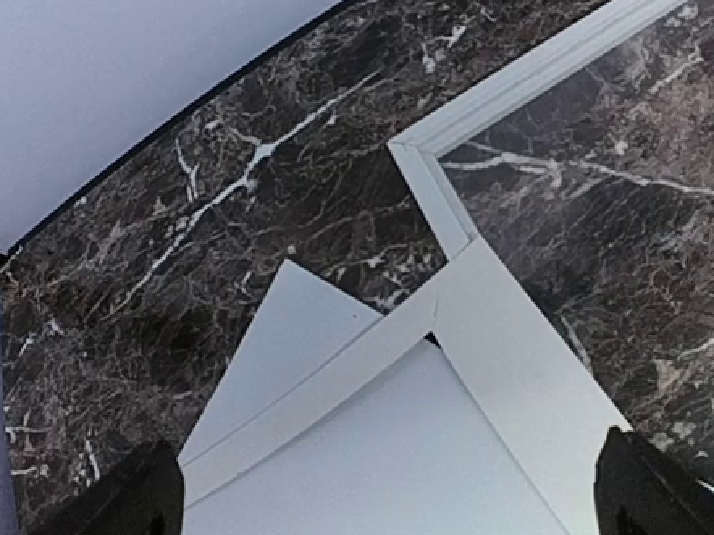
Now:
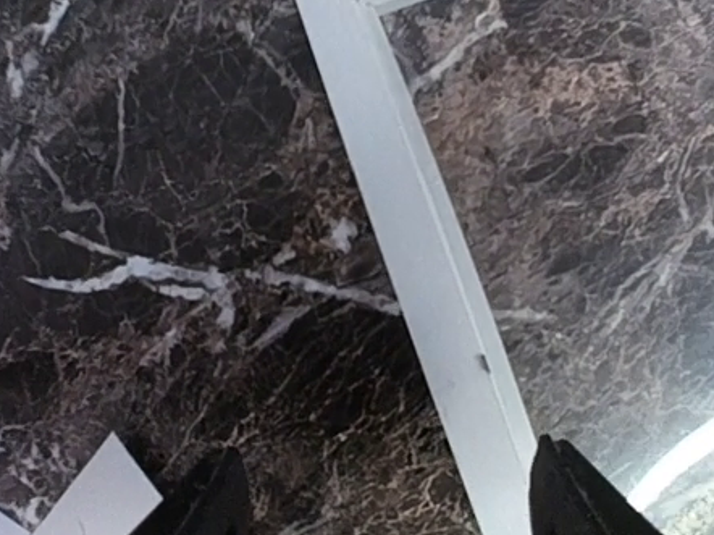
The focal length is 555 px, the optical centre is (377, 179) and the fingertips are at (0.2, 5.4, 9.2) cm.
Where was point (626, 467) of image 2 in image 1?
out of view
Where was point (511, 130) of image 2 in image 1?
[703, 107]
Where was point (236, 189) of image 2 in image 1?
[568, 124]
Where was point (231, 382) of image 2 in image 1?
[554, 215]
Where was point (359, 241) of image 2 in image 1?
[628, 150]
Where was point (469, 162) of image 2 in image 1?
[683, 119]
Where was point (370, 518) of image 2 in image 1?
[619, 293]
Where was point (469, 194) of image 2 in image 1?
[682, 134]
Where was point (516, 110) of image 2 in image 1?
[706, 98]
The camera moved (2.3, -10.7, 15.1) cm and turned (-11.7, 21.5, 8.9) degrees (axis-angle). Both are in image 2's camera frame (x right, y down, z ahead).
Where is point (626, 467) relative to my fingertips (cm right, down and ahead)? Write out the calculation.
In image 1: out of view, so can't triangulate
Depth by eye ≈ 13.2 cm
Right of the camera ≈ 7.1 cm
Down from the camera ≈ 8.2 cm
From the fingertips = (right, down, depth) - fingertips = (7.1, 8.2, 13.2) - (0.2, 5.4, 9.2) = (6.9, 2.8, 4.0) cm
Between the fingers? no
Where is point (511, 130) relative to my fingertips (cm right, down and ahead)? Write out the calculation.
In image 1: (703, 107)
Lens distortion: too large to triangulate
Depth by eye ≈ 15.5 cm
Right of the camera = (x - centre x) * depth / focal length = (511 - 377) * 15.5 / 555 = 3.7 cm
Down from the camera = (y - centre y) * depth / focal length = (130 - 179) * 15.5 / 555 = -1.4 cm
From the fingertips = (right, down, depth) - fingertips = (3.7, -1.4, 15.5) - (0.2, 5.4, 9.2) = (3.5, -6.8, 6.3) cm
Between the fingers? no
